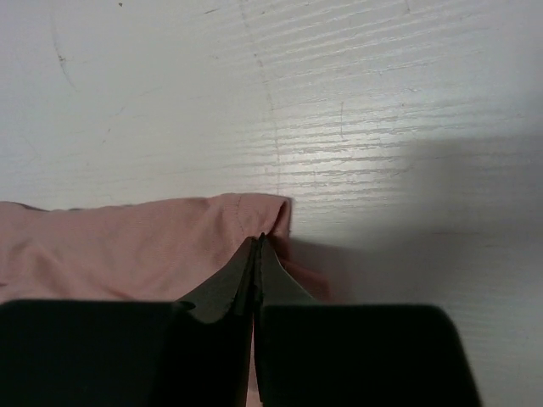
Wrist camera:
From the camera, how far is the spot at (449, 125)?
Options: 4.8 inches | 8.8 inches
4.8 inches
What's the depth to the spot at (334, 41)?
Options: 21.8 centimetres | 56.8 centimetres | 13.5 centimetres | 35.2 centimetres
13.5 centimetres
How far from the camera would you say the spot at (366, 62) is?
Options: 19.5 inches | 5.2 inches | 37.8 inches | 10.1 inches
5.2 inches
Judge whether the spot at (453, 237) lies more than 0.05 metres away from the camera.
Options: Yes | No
Yes
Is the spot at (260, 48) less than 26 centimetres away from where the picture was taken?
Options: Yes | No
Yes
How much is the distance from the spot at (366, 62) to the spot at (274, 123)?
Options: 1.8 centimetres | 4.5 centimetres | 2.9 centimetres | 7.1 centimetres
4.5 centimetres
